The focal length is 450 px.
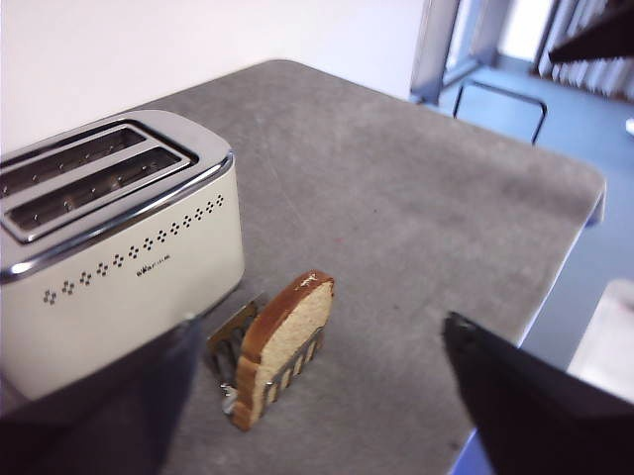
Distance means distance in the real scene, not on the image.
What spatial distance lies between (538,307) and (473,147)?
376 millimetres

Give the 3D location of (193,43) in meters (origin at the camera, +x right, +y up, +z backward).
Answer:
(-0.259, 0.387, -0.895)

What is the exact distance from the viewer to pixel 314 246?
0.597 metres

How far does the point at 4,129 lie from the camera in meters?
0.712

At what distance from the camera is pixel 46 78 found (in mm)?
720

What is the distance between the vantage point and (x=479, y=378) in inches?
4.31

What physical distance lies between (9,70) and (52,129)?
0.122m

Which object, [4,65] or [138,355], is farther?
[4,65]

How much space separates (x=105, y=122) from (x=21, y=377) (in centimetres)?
24.8

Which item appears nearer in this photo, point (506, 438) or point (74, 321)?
point (506, 438)

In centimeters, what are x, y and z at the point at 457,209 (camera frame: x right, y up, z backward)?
(19.8, 4.3, -67.2)

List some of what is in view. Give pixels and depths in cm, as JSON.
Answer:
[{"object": "rack", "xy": [231, 340], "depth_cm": 47.5}, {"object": "toaster", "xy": [120, 267], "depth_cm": 35.9}]

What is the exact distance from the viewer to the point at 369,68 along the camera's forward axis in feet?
4.528

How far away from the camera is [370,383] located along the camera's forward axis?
1.468ft

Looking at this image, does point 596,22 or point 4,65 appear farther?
point 4,65

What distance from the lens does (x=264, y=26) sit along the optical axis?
1001mm

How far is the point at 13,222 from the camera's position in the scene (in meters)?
0.330

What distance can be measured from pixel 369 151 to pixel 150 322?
499mm
